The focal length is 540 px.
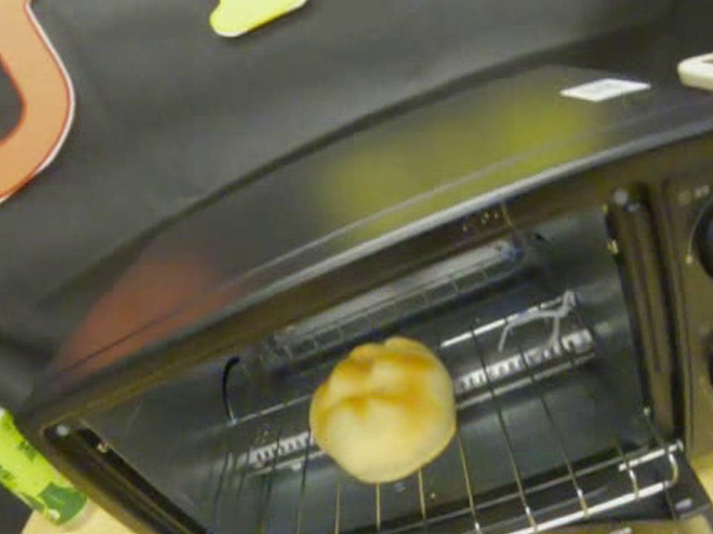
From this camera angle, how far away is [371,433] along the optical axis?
20.3 cm

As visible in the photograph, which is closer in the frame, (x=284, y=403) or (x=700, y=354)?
(x=700, y=354)

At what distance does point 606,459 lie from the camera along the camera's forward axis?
0.212m

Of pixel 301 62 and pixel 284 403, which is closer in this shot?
pixel 284 403

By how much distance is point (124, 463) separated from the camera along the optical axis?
8.46 inches

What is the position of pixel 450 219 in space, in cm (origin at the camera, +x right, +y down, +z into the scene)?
(2.7, -1.7, 15.8)

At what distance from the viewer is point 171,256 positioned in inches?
11.60

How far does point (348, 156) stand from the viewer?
0.315 m

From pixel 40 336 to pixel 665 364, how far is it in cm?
72.0

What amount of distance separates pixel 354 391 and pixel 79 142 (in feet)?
1.759

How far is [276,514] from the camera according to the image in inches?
10.79

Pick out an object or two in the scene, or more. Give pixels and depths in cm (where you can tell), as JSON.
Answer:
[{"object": "green bottle", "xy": [22, 459], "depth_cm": 38.7}, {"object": "black toaster oven", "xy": [455, 259], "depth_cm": 16.3}, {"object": "wire rack", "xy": [438, 493]}, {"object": "round golden bun", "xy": [381, 409], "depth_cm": 20.4}]

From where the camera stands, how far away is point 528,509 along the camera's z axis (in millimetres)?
208

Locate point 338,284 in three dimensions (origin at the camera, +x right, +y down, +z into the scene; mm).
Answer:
(-6, 6, 165)

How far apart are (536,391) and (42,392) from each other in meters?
0.255

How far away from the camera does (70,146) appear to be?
0.564 m

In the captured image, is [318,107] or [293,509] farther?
[318,107]

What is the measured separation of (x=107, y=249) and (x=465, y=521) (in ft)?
1.787
